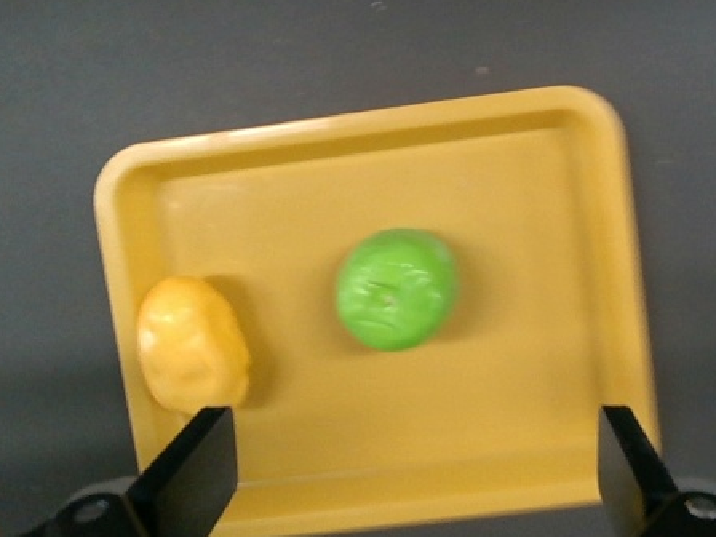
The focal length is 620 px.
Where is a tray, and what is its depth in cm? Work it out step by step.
Pixel: (475, 422)
Edge pixels: (352, 114), (405, 523)
Apparent size = sqrt((405 - 352)^2 + (523 - 114)^2) = 412 px
Real size ≈ 25.7 cm
Depth = focal length * real size / apparent size = 620 * 25.7 / 412 = 38.7 cm
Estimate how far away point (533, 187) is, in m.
0.406
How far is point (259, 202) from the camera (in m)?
0.409
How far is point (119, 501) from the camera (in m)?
0.111
